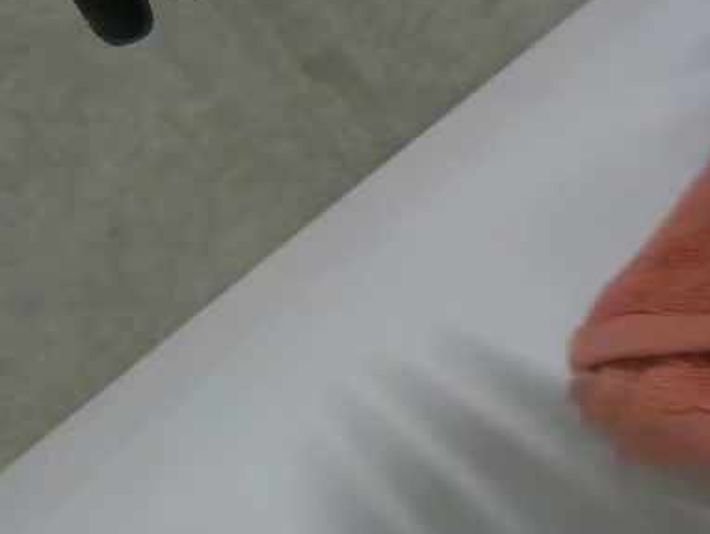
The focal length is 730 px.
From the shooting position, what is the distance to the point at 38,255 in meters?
0.62

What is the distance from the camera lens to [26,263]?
2.013 ft

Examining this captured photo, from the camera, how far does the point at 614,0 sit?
0.69 meters

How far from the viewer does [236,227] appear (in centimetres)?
66.3

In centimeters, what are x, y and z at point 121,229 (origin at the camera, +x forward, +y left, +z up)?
(63.3, 19.7, 3.3)

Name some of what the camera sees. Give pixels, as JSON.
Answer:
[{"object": "table", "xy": [363, 475]}]

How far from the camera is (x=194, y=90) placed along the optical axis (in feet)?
2.08

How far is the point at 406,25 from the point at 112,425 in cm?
43.5

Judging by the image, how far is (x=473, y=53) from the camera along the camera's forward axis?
2.335 ft

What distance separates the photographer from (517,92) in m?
0.62

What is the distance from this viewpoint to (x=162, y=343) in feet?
2.14

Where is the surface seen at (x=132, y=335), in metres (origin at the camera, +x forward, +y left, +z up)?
(0.648, 0.190, -0.058)

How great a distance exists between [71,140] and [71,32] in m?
0.09

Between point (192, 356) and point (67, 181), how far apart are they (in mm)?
181

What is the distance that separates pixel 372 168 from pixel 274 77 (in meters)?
0.12
